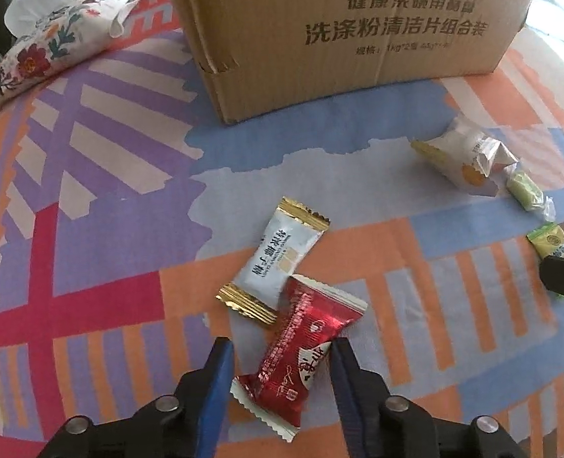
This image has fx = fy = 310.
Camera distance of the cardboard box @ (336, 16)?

12.4 cm

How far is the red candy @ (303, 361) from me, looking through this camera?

10.8 cm

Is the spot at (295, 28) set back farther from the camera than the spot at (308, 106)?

no

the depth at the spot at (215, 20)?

10.8 cm

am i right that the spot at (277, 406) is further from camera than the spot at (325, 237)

no

